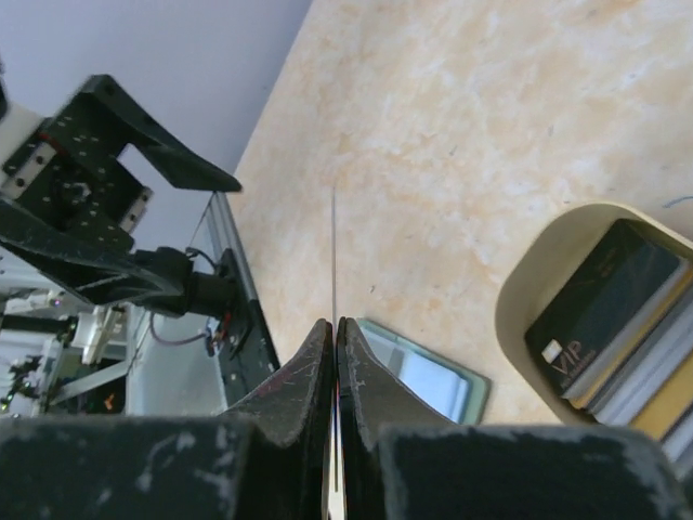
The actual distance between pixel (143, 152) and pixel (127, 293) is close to 10.8 cm.
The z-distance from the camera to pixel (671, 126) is 25.3 cm.
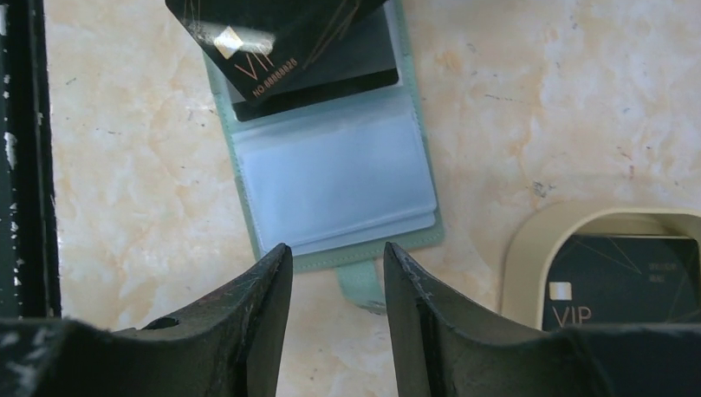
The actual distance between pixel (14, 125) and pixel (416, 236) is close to 22.0 cm.
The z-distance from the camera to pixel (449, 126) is 20.5 cm.
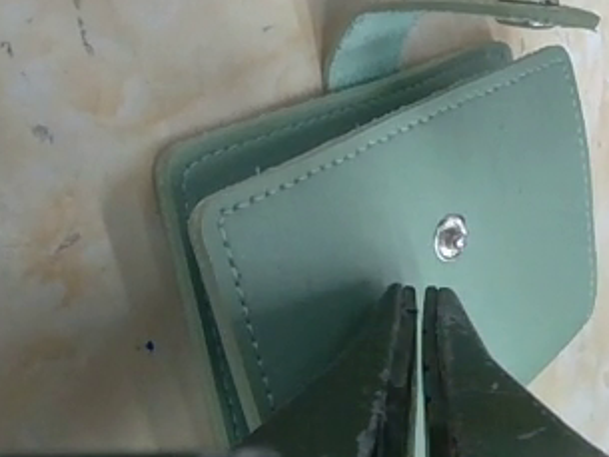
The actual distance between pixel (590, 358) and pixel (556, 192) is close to 8.6 cm.
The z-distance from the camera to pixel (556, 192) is 18.6 cm.
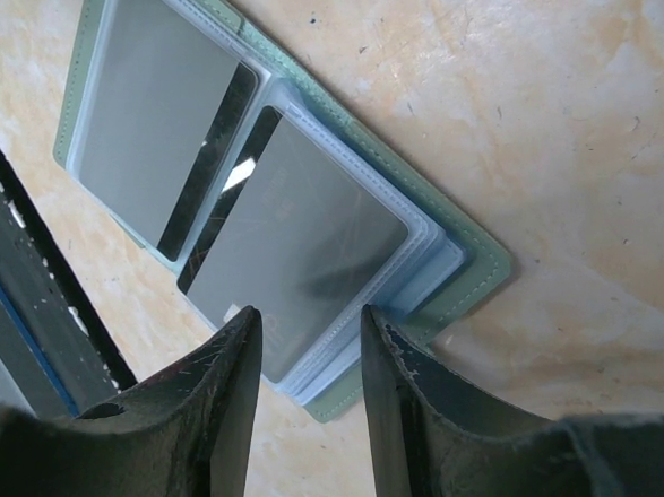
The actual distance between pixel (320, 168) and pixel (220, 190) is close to 4.2 cm.
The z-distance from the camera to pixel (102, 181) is 18.8 cm.
